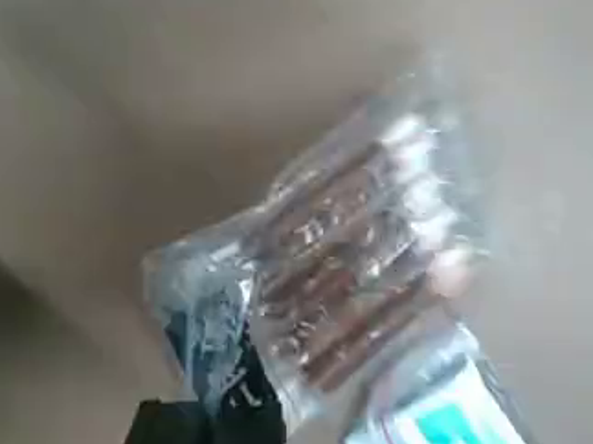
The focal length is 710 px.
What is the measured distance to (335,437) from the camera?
24.4 centimetres

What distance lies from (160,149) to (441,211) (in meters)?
0.09

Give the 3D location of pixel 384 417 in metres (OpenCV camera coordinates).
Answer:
(0.029, 0.066, 0.242)

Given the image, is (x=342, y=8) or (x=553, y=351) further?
(x=553, y=351)

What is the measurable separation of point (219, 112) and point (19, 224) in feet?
0.25

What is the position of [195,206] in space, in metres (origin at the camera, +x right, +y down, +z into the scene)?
(-0.033, -0.005, 0.227)

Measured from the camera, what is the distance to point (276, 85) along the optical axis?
0.22m

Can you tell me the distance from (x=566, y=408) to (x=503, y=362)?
27 millimetres

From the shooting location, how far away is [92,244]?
230mm

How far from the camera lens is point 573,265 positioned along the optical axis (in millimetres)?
231

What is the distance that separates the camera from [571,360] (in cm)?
23.8

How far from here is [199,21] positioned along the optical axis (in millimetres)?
214

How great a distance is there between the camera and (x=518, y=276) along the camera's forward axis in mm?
232

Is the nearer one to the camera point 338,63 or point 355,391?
point 338,63

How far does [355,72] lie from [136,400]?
0.433 feet

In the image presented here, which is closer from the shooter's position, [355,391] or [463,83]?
[463,83]

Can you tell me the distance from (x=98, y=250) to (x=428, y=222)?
0.351 feet

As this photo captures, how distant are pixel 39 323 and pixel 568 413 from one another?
180 mm

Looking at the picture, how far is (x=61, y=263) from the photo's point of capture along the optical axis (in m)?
0.23

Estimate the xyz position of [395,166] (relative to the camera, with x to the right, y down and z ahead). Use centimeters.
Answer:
(3.0, -1.7, 22.0)

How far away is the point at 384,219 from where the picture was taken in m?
0.22
